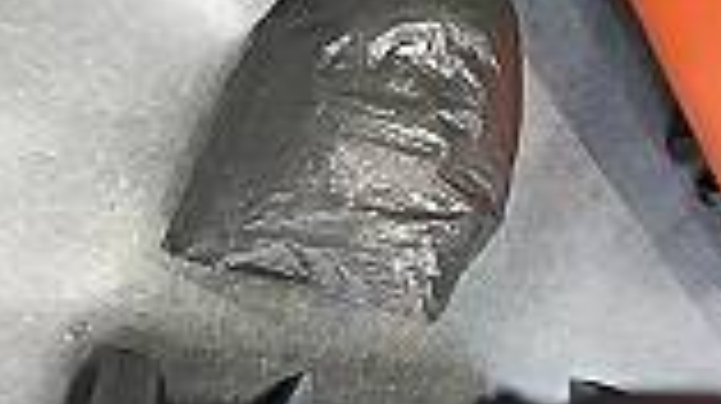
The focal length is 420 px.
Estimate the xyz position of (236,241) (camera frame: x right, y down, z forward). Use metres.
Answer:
(-0.086, 0.027, 0.292)

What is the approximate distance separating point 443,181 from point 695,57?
1.785ft

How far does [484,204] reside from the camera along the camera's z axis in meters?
0.335

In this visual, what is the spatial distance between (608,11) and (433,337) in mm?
637

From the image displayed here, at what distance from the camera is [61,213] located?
40.0 centimetres

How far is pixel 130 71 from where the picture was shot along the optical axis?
1.340 feet

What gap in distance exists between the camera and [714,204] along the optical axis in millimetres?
937

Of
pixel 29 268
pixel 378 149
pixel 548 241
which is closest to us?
pixel 378 149

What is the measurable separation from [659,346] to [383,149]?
1.071 meters

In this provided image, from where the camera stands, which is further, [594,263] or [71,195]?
[594,263]

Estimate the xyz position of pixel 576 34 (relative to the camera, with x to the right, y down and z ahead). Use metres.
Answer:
(0.363, -0.282, 0.697)

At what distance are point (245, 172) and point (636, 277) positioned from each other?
0.936 meters

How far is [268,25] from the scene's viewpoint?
1.120ft

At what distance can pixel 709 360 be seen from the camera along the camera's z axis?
1152 mm

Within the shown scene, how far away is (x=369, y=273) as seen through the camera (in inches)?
11.37

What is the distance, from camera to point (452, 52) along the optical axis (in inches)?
12.77

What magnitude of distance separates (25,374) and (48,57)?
0.304m

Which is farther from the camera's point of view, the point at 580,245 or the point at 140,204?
the point at 580,245

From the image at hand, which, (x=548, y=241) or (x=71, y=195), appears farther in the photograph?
(x=548, y=241)

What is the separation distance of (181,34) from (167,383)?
37.4 cm

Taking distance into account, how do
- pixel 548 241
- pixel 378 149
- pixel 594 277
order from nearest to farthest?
1. pixel 378 149
2. pixel 548 241
3. pixel 594 277

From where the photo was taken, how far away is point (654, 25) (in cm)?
59.0

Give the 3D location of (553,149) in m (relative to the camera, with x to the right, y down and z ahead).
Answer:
(0.332, -0.091, 0.713)
